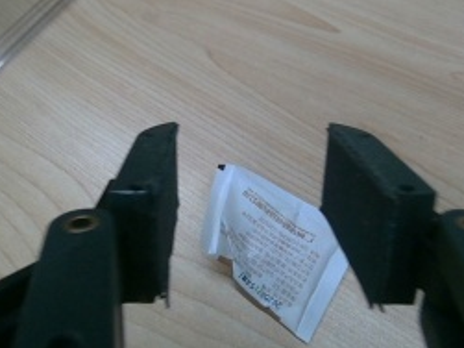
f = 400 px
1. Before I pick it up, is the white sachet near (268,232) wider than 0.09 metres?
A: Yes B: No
B
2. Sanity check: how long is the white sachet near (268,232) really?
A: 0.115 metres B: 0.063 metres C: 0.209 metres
B
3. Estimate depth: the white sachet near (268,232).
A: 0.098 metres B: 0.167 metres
B
